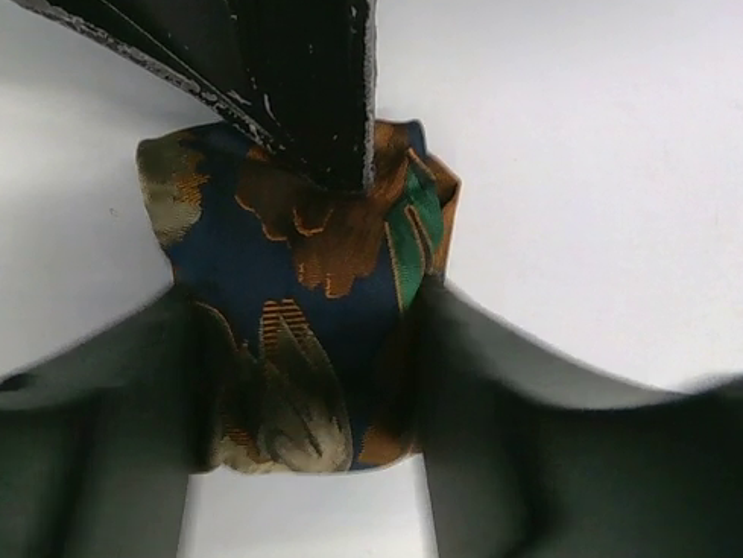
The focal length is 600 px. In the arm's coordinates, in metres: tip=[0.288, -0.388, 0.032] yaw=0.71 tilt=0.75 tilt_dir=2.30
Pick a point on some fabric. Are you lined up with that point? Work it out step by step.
Fabric: pixel (304, 274)
Where the gripper would land if it went straight down: (307, 273)
Error right in the image: about 0.000 m
Error up in the image: about 0.008 m
Image right, in the arm's axes = (cos(yaw), sin(yaw)) = (cos(0.71), sin(0.71)) = (0.758, 0.652)
Image up, in the arm's axes = (-sin(yaw), cos(yaw)) = (-0.652, 0.758)
Move = error right * image right + error up * image up = 0.000 * (0.758, 0.652) + 0.008 * (-0.652, 0.758) = (-0.005, 0.006) m
Goal = tip + move = (0.288, -0.388) + (-0.005, 0.006) = (0.283, -0.382) m
Length of the move = sqrt((-0.005)^2 + 0.006^2) = 0.008 m
Lined up (within 0.02 m)? 0.008 < 0.02, so yes
